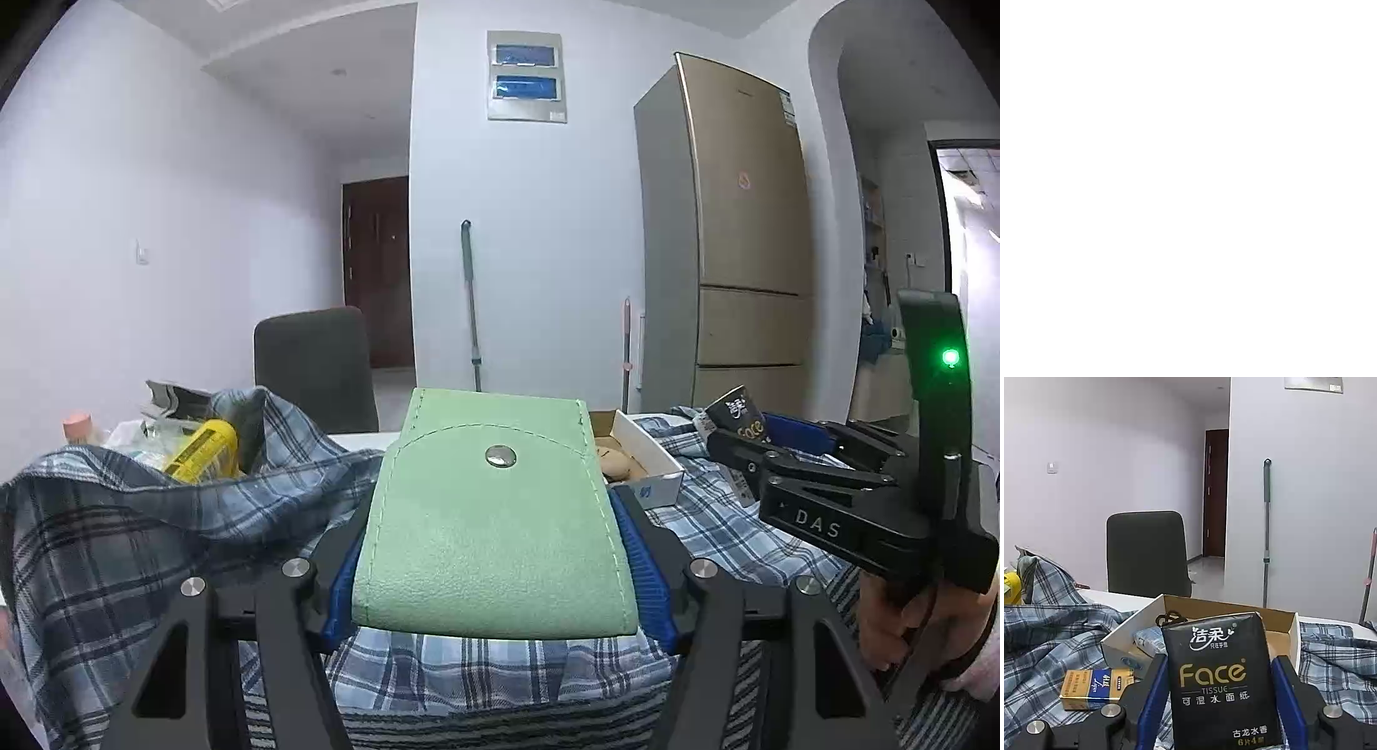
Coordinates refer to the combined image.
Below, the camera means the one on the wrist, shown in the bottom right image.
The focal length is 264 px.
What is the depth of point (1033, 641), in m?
0.330
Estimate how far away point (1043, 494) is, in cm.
151.0
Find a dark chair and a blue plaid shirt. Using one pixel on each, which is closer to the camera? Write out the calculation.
Dark chair: pixel (1147, 556), depth ≈ 114.5 cm
Blue plaid shirt: pixel (1369, 693), depth ≈ 28.4 cm
Compare the depths: 28.4 < 114.5
Answer: blue plaid shirt
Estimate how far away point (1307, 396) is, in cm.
108.4
